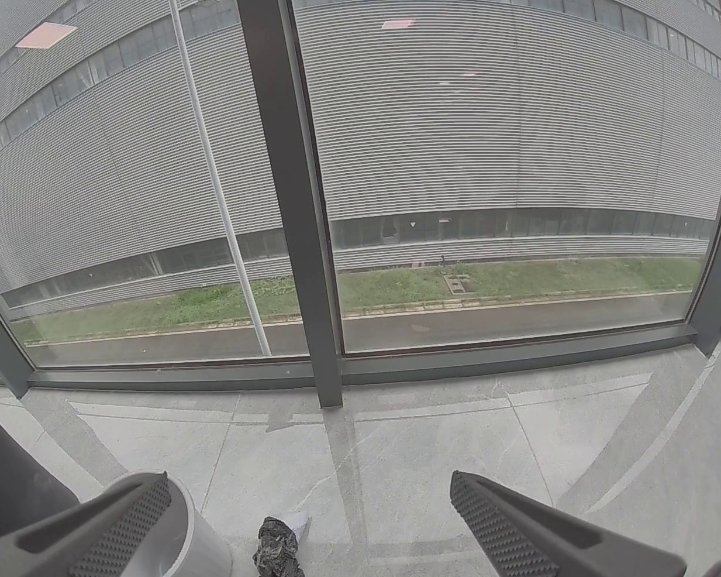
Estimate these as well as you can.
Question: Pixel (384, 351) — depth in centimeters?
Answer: Approximately 89.8 cm

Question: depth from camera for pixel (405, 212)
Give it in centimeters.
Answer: Approximately 69.4 cm

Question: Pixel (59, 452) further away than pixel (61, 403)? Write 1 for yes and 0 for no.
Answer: 0

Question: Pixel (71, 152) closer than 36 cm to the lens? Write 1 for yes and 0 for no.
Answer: 0

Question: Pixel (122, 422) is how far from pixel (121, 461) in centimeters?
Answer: Approximately 16.6 cm

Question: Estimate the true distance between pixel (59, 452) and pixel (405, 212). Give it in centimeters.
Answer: Approximately 128.6 cm

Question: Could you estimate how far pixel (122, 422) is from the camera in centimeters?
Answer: Approximately 72.7 cm

